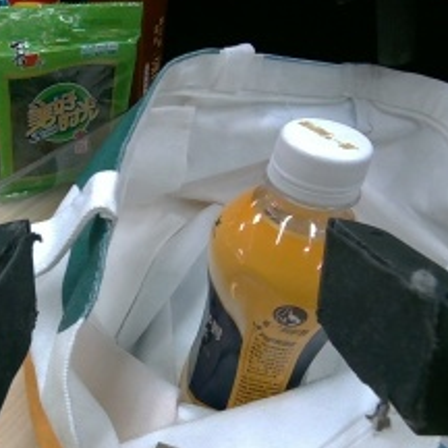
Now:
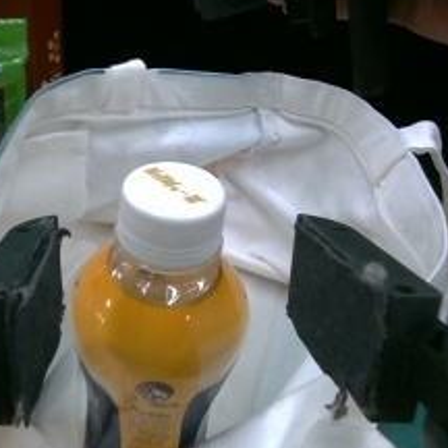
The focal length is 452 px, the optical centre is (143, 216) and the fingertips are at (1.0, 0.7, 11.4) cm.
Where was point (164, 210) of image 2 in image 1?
[322, 152]
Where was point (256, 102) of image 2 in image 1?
[352, 92]
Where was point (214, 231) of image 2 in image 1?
[360, 175]
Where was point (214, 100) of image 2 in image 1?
[312, 88]
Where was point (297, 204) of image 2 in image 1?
[385, 192]
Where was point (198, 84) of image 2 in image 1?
[298, 70]
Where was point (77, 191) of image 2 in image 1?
[179, 164]
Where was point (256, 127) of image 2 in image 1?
[350, 116]
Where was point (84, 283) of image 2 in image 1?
[225, 220]
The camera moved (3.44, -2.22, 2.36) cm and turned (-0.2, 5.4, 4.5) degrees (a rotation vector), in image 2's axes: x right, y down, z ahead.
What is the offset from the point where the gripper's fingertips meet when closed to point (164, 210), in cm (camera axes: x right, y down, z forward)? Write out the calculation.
In image 1: (322, 152)
Lens distortion: small
Corrected for the turn = (322, 152) rotated by (0.2, -5.4, -4.5) degrees = (269, 141)
Shift in x = 269 - 164 = 105 px
Pixels from centre = 269 - 143 = 126 px
Depth = (focal length · move right - pixels from centre · move ahead) / shift = (452 · 3.44 - 126 · 2.36) / 105 = (1554.88 - 297.36) / 105 = 1257.52 / 105 = 12.0 cm
Right of the camera = (x - centre x) · depth / focal length = (164 - 143) · 12.0 / 452 = 0.6 cm
Down from the camera = (y - centre y) · depth / focal length = (210 - 216) · 12.0 / 452 = -0.2 cm
From the fingertips = (right, down, depth) - fingertips = (0.6, -0.2, 12.0) - (1.0, 0.7, 11.4) = (-0.4, -0.9, 0.6) cm
If I closed now, would that point be between the fingertips? maybe
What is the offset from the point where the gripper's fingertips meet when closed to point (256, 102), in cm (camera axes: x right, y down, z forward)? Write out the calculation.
In image 1: (352, 92)
Lens distortion: small
Corrected for the turn = (352, 92) rotated by (0.2, -5.4, -4.5) degrees = (293, 81)
Shift in x = 293 - 256 = 37 px
Pixels from centre = 293 - 143 = 150 px
Depth = (focal length · move right - pixels from centre · move ahead) / shift = (452 · 3.44 - 150 · 2.36) / 37 = (1554.88 - 354) / 37 = 1200.88 / 37 = 32.5 cm
Right of the camera = (x - centre x) · depth / focal length = (256 - 143) · 32.5 / 452 = 8.1 cm
Down from the camera = (y - centre y) · depth / focal length = (102 - 216) · 32.5 / 452 = -8.2 cm
From the fingertips = (right, down, depth) - fingertips = (8.1, -8.2, 32.5) - (1.0, 0.7, 11.4) = (7.1, -8.9, 21.1) cm
If I closed now, would that point be between the fingertips? no
